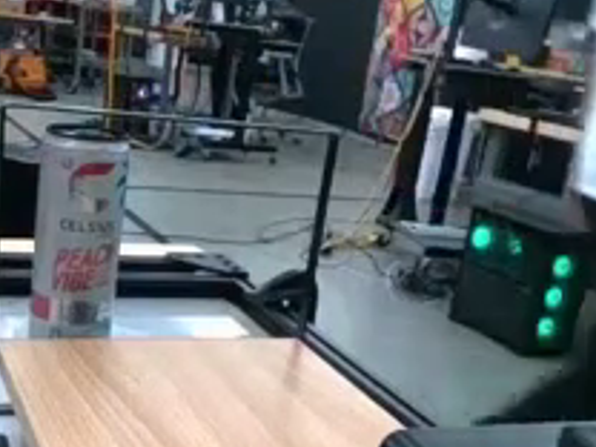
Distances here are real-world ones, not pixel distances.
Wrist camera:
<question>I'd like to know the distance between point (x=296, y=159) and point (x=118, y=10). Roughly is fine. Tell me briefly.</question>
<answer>About 1.0m, straight-line.</answer>
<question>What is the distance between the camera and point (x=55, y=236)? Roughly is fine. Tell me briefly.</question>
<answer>Maybe 0.6m.</answer>
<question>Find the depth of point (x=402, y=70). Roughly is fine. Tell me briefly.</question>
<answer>Close to 4.2m.</answer>
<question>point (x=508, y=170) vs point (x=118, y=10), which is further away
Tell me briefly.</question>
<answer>I'd go with point (x=118, y=10).</answer>
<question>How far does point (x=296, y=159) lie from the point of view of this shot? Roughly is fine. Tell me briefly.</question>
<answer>Estimated at 4.4m.</answer>
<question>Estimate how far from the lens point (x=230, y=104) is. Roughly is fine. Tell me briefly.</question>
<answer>Depth: 4.2m.</answer>
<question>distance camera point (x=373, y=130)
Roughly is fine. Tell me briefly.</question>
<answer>Its depth is about 4.3m.</answer>
